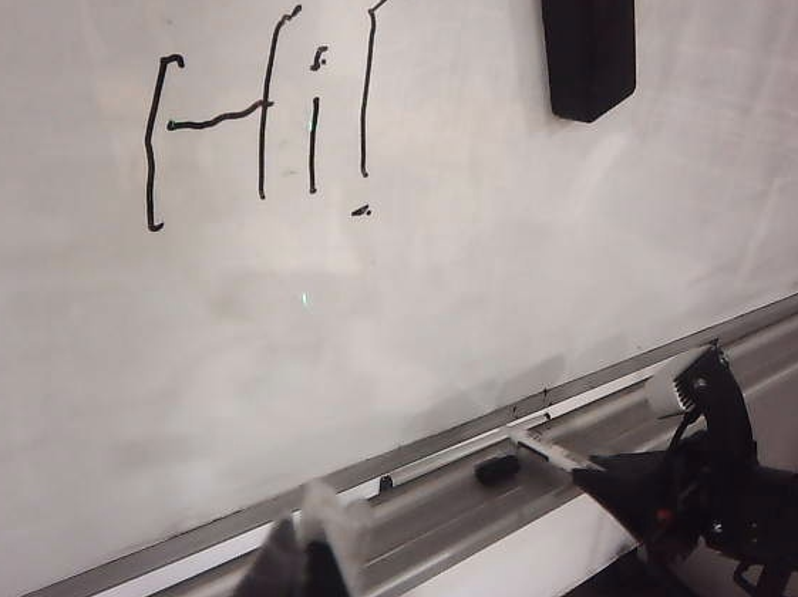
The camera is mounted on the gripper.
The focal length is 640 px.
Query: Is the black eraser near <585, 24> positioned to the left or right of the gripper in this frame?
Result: right
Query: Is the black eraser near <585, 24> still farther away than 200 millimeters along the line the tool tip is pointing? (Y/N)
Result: Y
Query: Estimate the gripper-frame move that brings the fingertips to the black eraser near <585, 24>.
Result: right by 133 millimeters, then up by 29 millimeters, then forward by 327 millimeters
